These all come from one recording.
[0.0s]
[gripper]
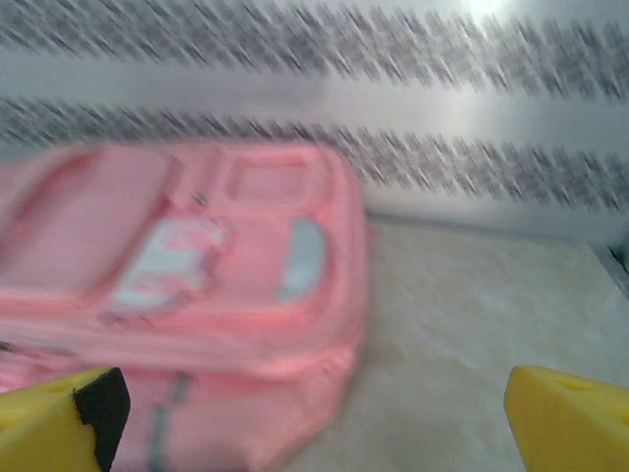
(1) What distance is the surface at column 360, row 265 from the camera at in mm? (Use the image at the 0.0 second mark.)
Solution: 324
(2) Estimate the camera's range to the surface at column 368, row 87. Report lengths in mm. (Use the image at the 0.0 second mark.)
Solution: 460
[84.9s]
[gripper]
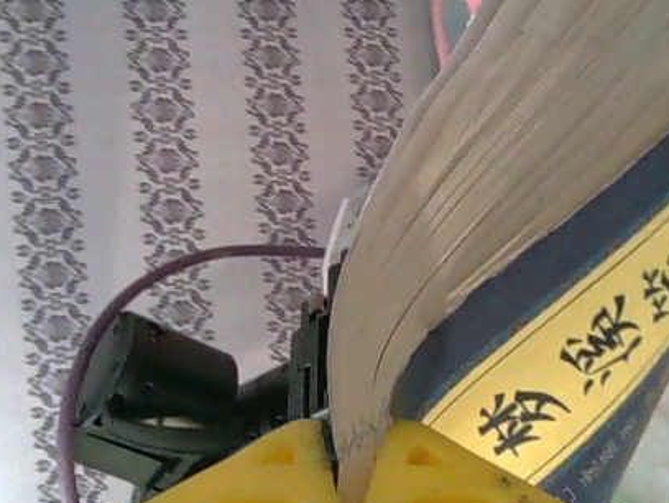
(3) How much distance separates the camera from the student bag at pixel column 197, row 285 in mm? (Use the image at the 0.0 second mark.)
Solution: 286
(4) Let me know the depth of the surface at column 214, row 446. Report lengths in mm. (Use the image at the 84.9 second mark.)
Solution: 300
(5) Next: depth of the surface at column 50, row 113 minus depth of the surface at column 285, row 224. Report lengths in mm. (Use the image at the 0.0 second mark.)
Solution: 189
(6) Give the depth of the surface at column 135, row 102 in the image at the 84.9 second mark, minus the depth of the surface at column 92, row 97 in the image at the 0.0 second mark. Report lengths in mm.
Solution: 229
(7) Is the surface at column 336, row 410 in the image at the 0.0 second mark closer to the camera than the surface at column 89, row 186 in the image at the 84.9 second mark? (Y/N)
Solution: Y
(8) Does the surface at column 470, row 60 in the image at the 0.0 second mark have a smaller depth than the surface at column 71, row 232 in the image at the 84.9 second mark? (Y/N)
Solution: Y
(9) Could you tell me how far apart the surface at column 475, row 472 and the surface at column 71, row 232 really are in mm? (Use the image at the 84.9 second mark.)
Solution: 729
